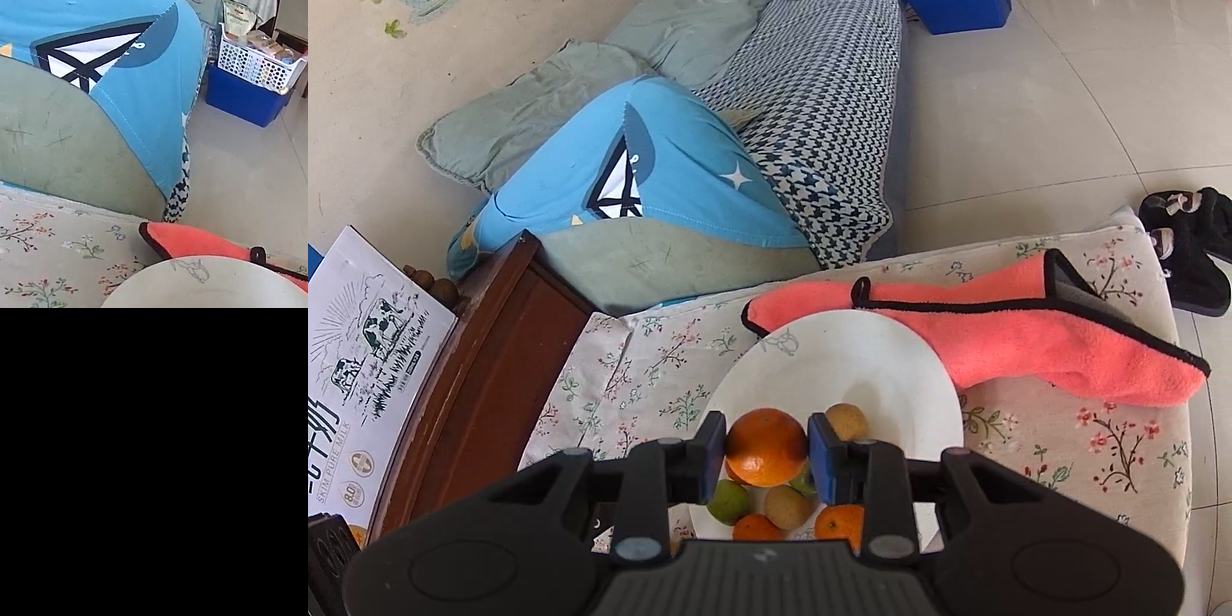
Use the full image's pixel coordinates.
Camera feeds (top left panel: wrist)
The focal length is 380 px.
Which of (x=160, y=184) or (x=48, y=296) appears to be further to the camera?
(x=160, y=184)

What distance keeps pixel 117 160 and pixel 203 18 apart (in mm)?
1561

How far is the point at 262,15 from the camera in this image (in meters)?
2.315

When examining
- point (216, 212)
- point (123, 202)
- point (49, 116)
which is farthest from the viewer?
point (216, 212)

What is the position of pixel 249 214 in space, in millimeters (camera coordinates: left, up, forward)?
(-276, -169, 1081)

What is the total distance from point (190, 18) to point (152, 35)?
42 mm

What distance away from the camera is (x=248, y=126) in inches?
68.86

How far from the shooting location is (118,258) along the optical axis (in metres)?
0.341

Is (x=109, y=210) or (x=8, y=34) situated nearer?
(x=8, y=34)

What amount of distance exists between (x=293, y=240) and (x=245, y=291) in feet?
2.559

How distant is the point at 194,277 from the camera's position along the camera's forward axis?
30.3 centimetres

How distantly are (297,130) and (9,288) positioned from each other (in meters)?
1.829

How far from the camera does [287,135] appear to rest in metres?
1.774

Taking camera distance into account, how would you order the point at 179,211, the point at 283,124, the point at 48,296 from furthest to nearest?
the point at 283,124 > the point at 179,211 > the point at 48,296

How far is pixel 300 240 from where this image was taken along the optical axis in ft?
3.320

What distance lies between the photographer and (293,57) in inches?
65.35

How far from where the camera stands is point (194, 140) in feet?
4.780

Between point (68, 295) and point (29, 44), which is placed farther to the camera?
point (29, 44)

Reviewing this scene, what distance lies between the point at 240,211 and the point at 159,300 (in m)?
0.846

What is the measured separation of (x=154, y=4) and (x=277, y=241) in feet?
2.683

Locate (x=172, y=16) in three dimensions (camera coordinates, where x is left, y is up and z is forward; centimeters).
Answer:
(-1.6, 12.8, 33.7)

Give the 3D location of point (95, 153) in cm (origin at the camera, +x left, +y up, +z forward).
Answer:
(6.0, 0.1, 39.2)

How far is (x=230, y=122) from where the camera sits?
1.749 metres
